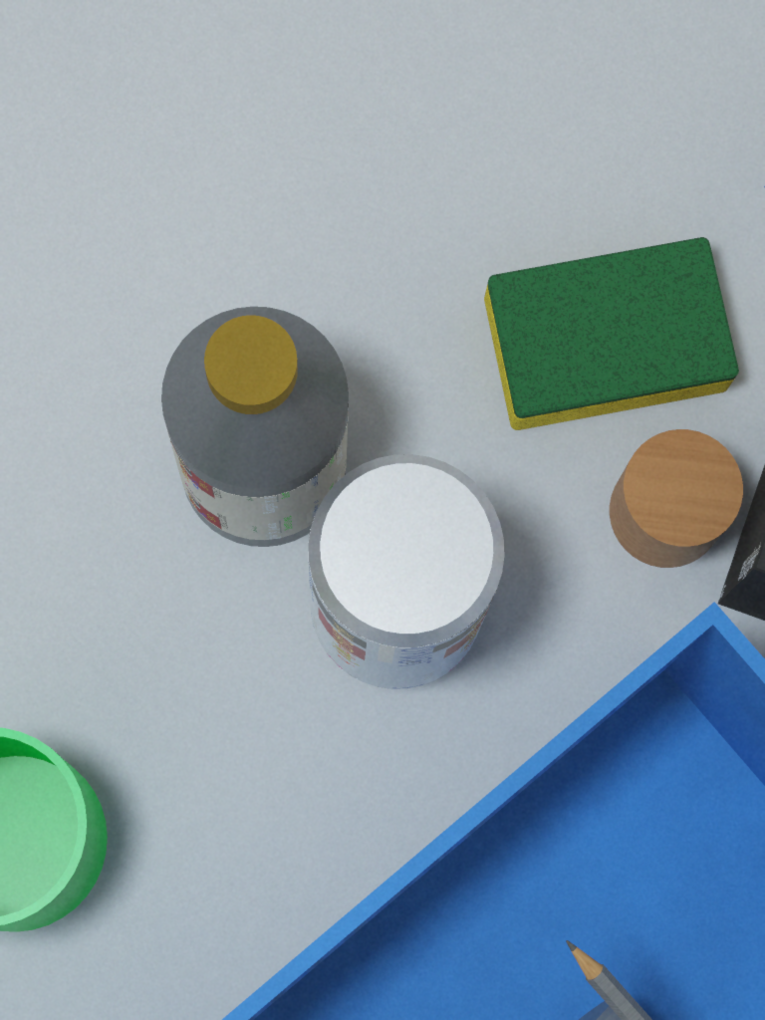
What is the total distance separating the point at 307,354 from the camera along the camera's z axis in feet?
2.633

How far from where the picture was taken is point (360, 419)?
0.932m

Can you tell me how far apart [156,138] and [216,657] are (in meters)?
0.210

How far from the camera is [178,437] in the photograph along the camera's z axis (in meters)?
0.812

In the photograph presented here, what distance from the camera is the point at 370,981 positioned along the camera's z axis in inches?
34.94

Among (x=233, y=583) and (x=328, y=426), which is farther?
(x=233, y=583)

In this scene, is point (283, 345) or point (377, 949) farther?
point (377, 949)

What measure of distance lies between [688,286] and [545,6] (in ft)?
0.453

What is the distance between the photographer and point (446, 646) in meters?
0.818

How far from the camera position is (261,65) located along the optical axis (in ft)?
3.150

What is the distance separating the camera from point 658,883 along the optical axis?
897mm

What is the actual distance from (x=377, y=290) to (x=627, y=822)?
0.229 m

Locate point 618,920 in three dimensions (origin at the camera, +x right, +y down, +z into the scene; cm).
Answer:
(8.8, 15.4, 89.4)

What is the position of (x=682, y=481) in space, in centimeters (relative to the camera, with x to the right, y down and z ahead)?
(11.1, -1.0, 88.3)

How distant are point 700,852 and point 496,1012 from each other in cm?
9.7

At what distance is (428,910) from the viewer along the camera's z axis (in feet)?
2.930
